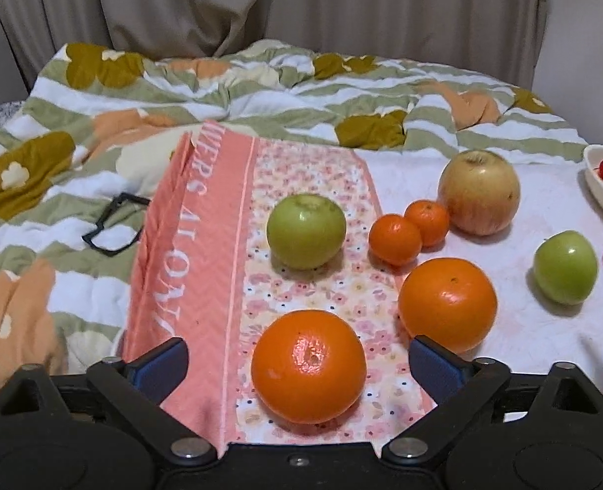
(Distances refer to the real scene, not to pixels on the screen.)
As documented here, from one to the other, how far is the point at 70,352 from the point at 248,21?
4.005ft

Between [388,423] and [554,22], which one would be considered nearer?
[388,423]

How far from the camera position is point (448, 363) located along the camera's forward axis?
108mm

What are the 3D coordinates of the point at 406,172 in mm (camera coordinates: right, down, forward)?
(102, -71, 347)

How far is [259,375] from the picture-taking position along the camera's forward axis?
166 mm

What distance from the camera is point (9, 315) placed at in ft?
1.443

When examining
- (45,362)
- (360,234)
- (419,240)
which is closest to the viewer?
(419,240)

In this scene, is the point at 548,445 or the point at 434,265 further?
the point at 434,265

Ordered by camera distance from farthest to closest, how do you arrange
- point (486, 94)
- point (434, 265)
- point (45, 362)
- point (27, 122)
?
point (486, 94) > point (27, 122) > point (45, 362) > point (434, 265)

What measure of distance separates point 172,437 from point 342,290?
0.190 meters

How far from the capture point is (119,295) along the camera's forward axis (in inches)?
18.79

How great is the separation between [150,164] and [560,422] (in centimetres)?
69.9

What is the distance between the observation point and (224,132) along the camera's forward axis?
1.300 feet

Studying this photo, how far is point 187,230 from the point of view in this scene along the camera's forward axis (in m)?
0.281

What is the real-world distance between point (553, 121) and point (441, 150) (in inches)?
22.91

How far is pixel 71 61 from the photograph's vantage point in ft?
2.592

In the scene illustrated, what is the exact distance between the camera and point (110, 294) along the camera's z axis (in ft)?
1.559

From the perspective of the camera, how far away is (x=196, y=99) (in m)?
0.847

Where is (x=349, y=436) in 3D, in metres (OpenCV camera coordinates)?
(0.025, 0.100, 0.174)

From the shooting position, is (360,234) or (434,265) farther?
(360,234)

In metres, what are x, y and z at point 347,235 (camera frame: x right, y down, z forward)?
(0.035, -0.007, 0.283)

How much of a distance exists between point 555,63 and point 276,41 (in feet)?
3.501

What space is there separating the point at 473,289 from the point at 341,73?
3.376ft
